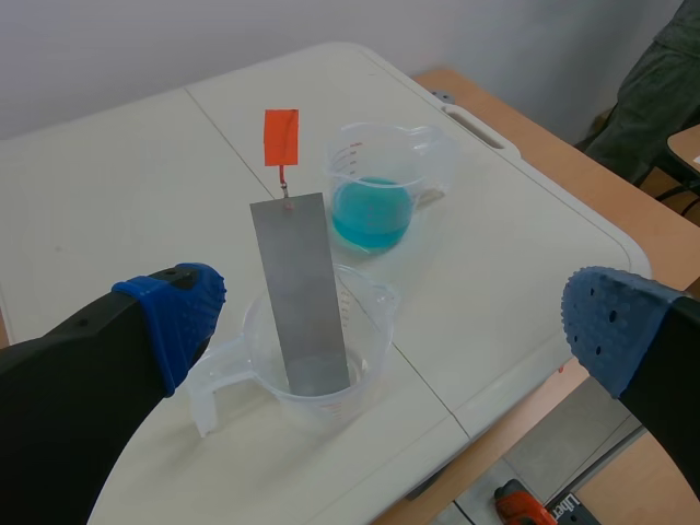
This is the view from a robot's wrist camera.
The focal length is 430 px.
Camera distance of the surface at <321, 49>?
0.646 meters
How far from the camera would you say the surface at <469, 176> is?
0.486 meters
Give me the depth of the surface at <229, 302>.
0.373 meters
